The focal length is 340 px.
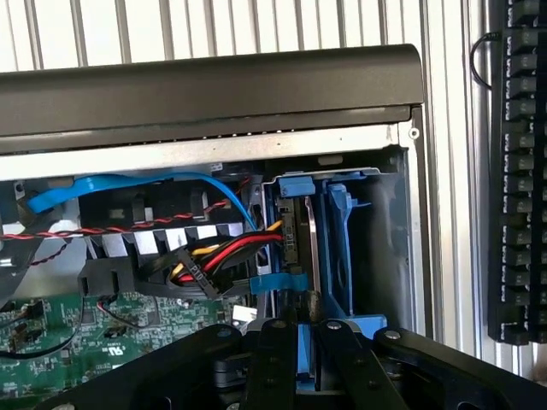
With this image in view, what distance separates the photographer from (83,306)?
0.297 m

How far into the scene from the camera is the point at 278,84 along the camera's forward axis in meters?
0.147

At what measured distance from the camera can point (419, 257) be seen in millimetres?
159

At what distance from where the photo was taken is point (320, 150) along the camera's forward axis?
151mm

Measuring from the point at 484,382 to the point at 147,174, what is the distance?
15.2cm

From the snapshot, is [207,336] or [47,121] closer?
[207,336]

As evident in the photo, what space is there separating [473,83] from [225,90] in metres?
0.293

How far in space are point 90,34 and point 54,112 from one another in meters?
0.217

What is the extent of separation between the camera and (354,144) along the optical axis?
0.151 m

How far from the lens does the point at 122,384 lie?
0.076 metres

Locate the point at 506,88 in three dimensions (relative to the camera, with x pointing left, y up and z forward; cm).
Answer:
(-21.3, 11.0, 30.4)

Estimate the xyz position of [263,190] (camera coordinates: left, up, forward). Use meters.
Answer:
(0.005, 0.009, 0.168)

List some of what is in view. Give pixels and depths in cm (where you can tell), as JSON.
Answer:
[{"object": "black keyboard", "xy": [520, 170], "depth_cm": 29.8}, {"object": "disk", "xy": [301, 248], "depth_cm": 17.3}, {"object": "flat blue cable", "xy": [106, 182]}]

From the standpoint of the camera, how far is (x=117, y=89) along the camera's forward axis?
144mm

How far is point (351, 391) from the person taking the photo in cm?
7.1

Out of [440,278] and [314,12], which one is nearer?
[314,12]

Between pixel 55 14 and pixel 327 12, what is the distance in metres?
0.251

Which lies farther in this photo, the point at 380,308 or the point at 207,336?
the point at 380,308
